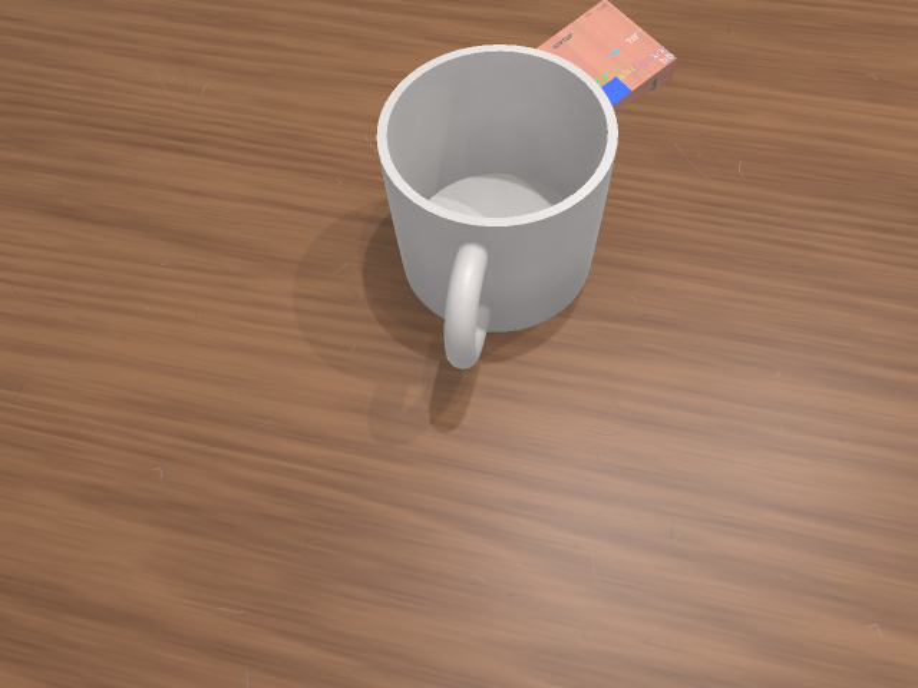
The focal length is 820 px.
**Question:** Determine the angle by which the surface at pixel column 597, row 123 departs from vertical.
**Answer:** about 1°

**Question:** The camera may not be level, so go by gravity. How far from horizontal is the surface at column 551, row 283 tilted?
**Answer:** about 88°

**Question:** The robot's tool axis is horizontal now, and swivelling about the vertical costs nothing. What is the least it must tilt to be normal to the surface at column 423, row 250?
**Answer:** about 1°

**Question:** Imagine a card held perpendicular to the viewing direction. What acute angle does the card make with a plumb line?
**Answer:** about 61°

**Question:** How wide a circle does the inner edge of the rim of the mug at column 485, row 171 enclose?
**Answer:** about 2.8 inches

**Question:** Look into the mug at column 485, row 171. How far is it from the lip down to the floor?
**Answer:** about 2.5 inches

